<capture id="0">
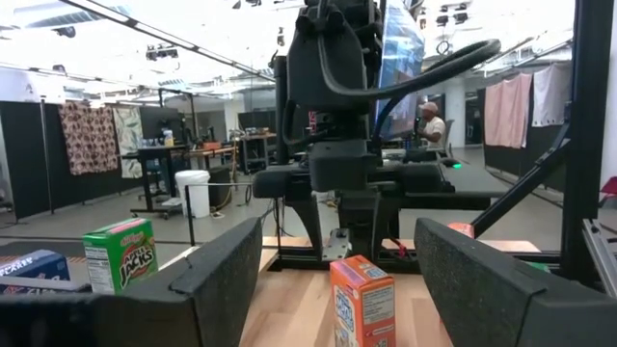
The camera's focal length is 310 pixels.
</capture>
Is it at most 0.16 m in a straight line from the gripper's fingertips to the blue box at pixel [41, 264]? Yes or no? No
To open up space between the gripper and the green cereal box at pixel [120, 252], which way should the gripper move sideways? Right
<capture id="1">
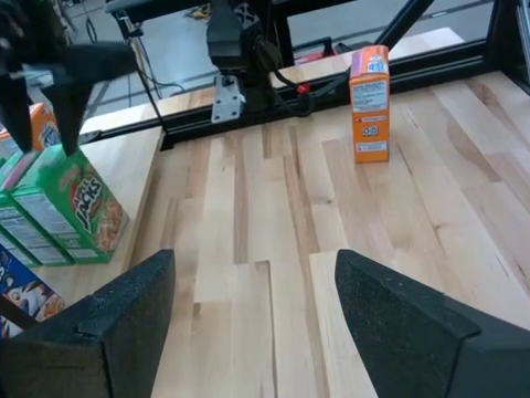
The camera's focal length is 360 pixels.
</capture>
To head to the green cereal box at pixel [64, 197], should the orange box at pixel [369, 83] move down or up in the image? Down
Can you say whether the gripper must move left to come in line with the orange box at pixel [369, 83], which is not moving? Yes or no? No
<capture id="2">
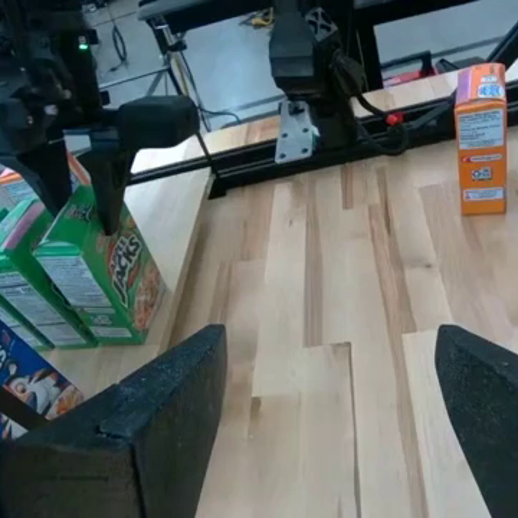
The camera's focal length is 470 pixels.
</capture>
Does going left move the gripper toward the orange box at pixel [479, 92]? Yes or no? No
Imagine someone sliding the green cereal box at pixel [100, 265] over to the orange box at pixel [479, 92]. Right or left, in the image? Right
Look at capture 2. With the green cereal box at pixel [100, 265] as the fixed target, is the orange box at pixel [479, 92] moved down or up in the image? Down
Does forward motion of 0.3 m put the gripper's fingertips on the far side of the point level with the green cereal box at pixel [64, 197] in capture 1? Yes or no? Yes
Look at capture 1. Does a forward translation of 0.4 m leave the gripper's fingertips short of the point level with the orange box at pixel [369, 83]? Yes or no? No
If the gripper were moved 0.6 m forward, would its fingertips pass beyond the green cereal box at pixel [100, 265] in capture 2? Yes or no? Yes
